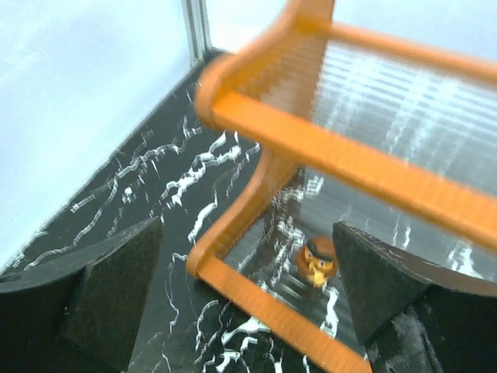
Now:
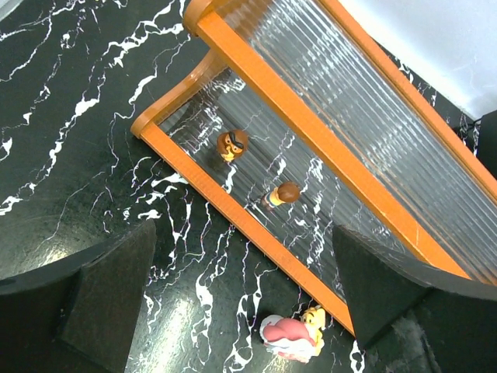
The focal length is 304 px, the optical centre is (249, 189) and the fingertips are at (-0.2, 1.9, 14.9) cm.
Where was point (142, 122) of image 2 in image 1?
[197, 255]
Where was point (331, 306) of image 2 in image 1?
out of view
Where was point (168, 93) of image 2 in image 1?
[225, 214]
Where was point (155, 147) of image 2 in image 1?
[217, 285]
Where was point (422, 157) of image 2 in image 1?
out of view
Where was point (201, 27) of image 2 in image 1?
[221, 114]
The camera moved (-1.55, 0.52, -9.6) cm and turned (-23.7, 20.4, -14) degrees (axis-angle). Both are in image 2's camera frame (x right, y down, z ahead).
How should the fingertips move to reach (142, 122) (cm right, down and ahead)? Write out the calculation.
In image 1: (197, 255)
Lens distortion: small
Corrected for the turn = (197, 255) rotated by (23.7, -20.4, 14) degrees = (71, 96)
Shift in x = 71 - 142 = -71 px
Pixels from centre = 71 - 249 = -178 px
Depth = (focal length * move right - pixels from centre * move ahead) / shift = (304 * (-1.55) - (-178) * (-9.6)) / (-71) = (-471.2 - 1708.8) / (-71) = -2180 / (-71) = 30.7 cm
Right of the camera = (x - centre x) * depth / focal length = (142 - 249) * 30.7 / 304 = -10.8 cm
Down from the camera = (y - centre y) * depth / focal length = (122 - 189) * 30.7 / 304 = -6.8 cm
Offset = (right, down, depth) - fingertips = (-10.8, -6.8, 30.7) - (-0.2, 1.9, 14.9) = (-10.6, -8.7, 15.8) cm
Is that point where the fingertips would close? no
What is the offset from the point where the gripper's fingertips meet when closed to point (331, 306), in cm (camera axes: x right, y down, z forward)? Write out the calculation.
In image 1: out of view, so can't triangulate
Depth ~ 35.4 cm
Right of the camera ~ 9.6 cm
Down from the camera ~ 13.8 cm
Offset = (right, down, depth) - fingertips = (9.6, 13.8, 35.4) - (-0.2, 1.9, 14.9) = (9.8, 11.9, 20.5) cm
Is that point where the fingertips would close? no
